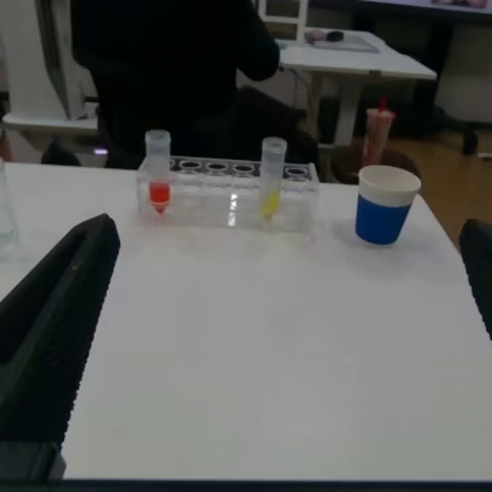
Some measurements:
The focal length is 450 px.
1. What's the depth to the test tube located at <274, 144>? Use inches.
22.4 in
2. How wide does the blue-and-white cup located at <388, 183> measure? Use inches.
2.5 in
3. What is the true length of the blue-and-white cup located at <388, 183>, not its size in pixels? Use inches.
4.0 in
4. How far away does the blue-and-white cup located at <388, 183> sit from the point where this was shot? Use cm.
58.1 cm
